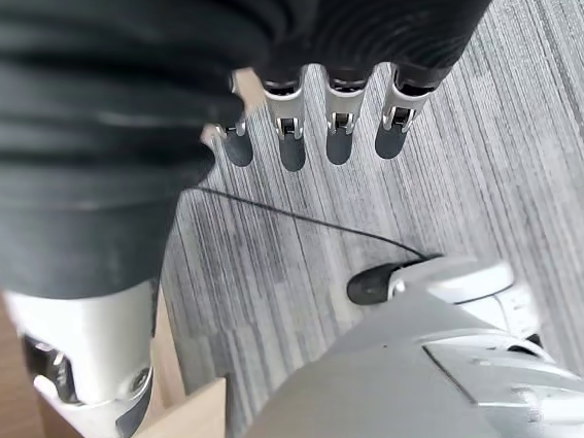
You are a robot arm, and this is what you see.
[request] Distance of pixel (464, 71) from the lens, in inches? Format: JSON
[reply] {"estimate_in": 24.0}
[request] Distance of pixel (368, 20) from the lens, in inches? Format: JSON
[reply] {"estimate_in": 2.6}
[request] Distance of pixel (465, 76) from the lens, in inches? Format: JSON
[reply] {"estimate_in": 24.0}
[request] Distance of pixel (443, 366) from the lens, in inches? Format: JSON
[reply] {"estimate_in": 5.8}
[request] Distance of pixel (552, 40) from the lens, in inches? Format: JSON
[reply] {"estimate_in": 22.5}
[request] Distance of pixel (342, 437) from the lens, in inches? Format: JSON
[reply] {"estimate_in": 4.2}
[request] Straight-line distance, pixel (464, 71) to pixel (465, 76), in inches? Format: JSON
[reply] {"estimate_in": 0.4}
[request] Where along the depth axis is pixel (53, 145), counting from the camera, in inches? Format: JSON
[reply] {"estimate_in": 1.6}
